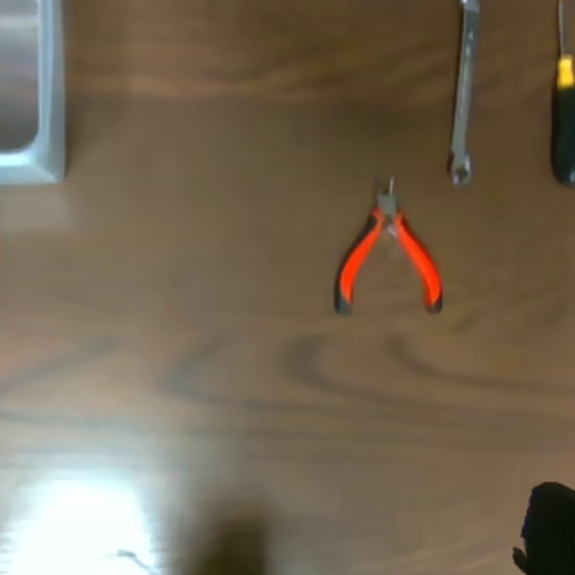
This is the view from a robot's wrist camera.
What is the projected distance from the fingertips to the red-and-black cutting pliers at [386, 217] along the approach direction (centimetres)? Around 36.4 cm.
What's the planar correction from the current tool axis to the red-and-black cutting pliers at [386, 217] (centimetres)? 10.9 cm to the right, 4.2 cm down.
